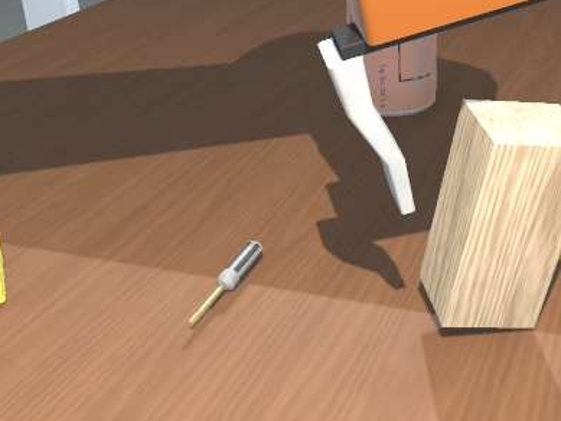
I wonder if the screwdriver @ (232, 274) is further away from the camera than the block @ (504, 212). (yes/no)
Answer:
yes
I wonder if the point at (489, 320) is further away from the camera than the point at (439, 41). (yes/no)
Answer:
no
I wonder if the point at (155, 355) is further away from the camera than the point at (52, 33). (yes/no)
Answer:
no
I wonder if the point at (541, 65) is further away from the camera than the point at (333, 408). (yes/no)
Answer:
yes
